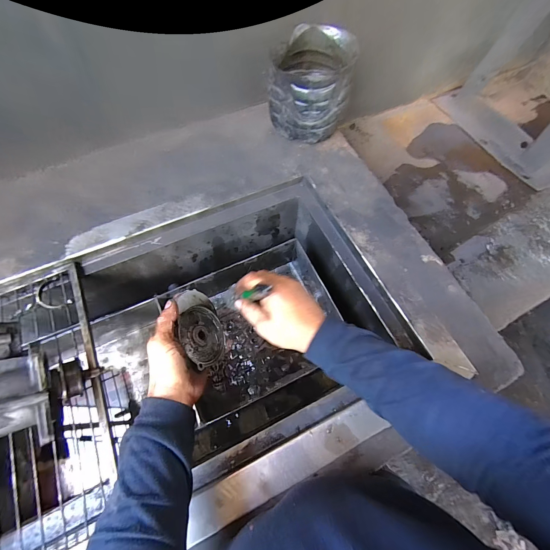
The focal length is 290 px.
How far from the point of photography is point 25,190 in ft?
1.923

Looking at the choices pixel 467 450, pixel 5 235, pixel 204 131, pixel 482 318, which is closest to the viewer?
pixel 467 450

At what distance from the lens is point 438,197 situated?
767mm

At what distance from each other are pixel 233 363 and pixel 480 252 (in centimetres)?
65.1

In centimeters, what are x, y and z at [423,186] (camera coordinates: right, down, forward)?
(40.8, -24.4, 78.7)

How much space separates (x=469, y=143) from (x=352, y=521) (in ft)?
3.246

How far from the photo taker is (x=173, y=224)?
583 millimetres

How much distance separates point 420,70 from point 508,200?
0.466 m

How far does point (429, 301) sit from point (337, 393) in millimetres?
227

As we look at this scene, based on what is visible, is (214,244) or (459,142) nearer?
(214,244)

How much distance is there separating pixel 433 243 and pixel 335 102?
40.4 centimetres

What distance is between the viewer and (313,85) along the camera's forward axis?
0.528 metres

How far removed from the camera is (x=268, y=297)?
364mm

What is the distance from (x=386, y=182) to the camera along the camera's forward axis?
0.794 meters

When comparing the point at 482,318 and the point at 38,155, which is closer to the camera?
the point at 482,318

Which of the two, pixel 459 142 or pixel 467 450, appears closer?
pixel 467 450

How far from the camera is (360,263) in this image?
55.8 centimetres

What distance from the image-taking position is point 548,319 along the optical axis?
127.1 cm

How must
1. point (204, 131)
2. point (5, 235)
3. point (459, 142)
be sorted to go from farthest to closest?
point (459, 142) → point (204, 131) → point (5, 235)

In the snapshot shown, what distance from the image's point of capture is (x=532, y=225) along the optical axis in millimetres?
737

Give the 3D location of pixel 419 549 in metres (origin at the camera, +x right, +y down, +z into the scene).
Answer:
(0.102, 0.194, 0.203)

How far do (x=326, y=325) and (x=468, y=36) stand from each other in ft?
3.140

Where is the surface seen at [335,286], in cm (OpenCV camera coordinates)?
(13.8, 2.5, 65.6)
